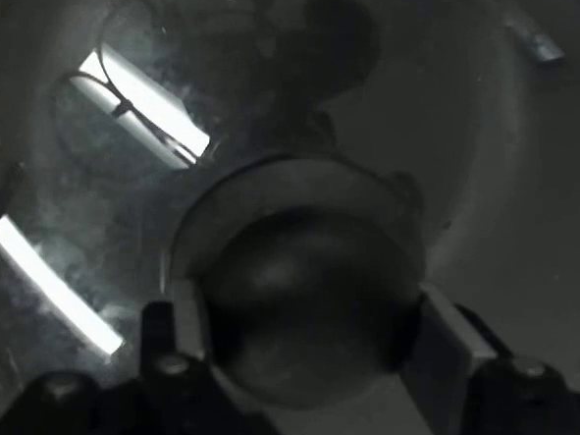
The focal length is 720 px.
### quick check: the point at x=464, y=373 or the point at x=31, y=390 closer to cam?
The point at x=31, y=390.

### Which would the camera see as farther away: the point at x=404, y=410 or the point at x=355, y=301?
The point at x=404, y=410.

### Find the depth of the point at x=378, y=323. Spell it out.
One hundred fifty-seven millimetres.

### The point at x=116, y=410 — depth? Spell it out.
One hundred fifteen millimetres.

